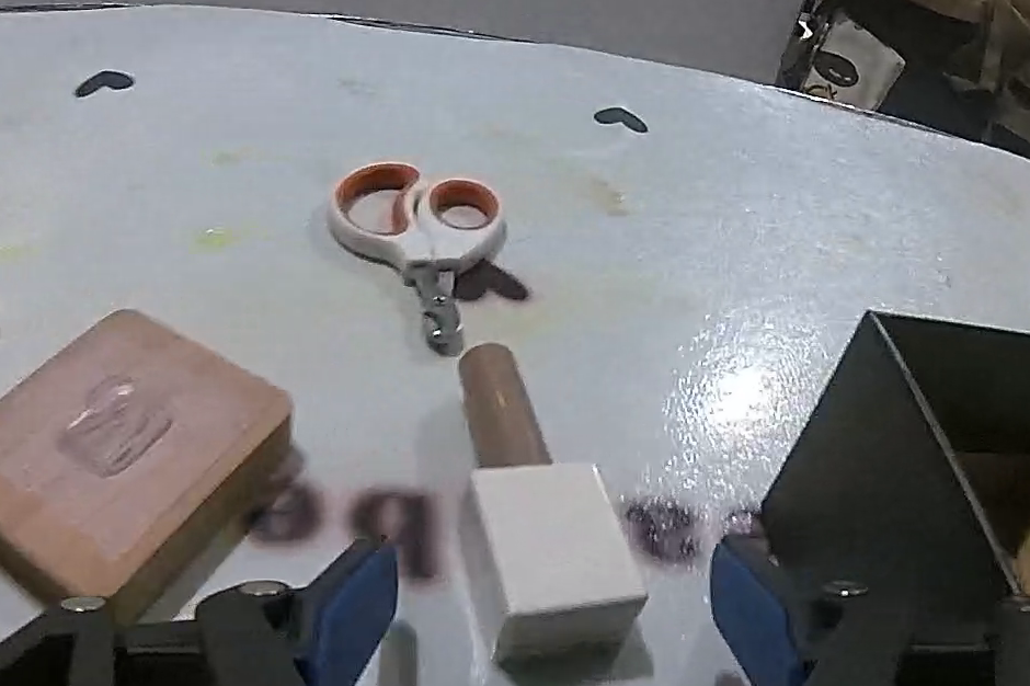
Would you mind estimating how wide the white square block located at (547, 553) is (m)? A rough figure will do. 0.04 meters
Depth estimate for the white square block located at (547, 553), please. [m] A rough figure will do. 0.17 meters
